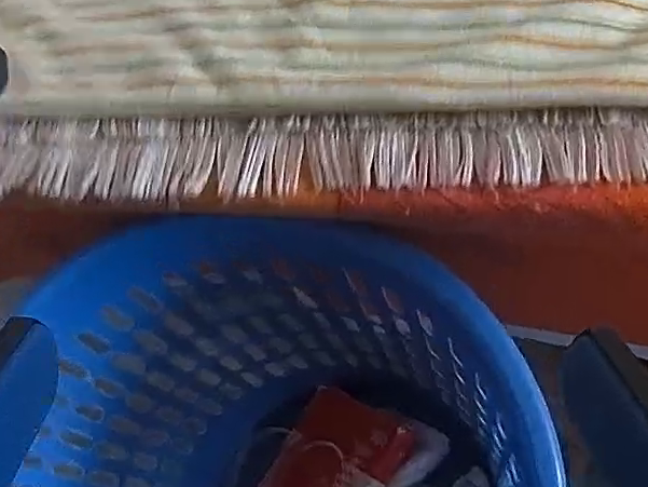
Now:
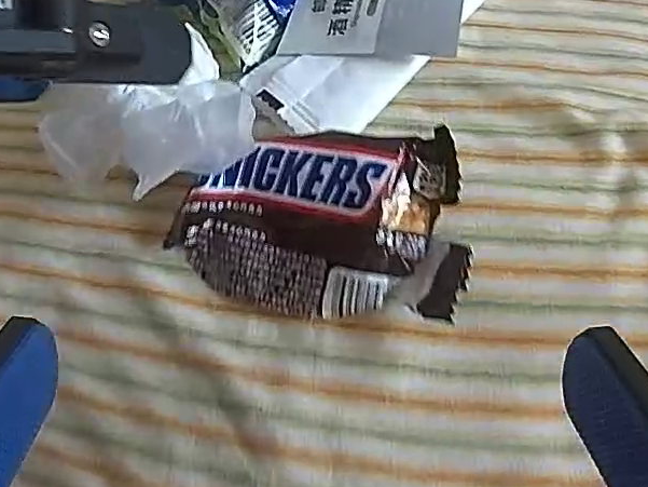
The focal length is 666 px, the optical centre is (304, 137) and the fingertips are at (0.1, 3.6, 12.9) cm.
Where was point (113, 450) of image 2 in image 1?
[191, 30]
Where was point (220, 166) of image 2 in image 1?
out of view
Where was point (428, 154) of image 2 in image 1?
out of view
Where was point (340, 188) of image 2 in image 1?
out of view
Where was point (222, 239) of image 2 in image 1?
out of view
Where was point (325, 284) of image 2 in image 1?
out of view
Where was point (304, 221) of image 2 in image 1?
out of view
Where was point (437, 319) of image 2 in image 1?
out of view
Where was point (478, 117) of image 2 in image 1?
out of view
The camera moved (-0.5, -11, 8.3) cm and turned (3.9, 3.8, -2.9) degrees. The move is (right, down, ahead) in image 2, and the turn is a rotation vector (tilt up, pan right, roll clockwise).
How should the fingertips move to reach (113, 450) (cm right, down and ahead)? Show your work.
Same point in image 1: (191, 30)
Lens distortion: too large to triangulate
Depth by eye ≈ 16.0 cm
Right of the camera ≈ -5.1 cm
Down from the camera ≈ 8.4 cm
From the fingertips = (right, down, depth) − fingertips = (-5.1, 8.4, 16.0) − (0.1, 3.6, 12.9) = (-5.2, 4.8, 3.1) cm
Between the fingers? no
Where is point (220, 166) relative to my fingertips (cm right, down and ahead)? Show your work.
Same point in image 1: out of view, so can't triangulate
Depth by eye ≈ 16.9 cm
Right of the camera = (x − centre x) × depth ÷ focal length = (220 − 304) × 16.9 ÷ 666 = -2.1 cm
Down from the camera = (y − centre y) × depth ÷ focal length = (166 − 137) × 16.9 ÷ 666 = 0.7 cm
From the fingertips = (right, down, depth) − fingertips = (-2.1, 0.7, 16.9) − (0.1, 3.6, 12.9) = (-2.2, -2.9, 4.0) cm
Between the fingers? no
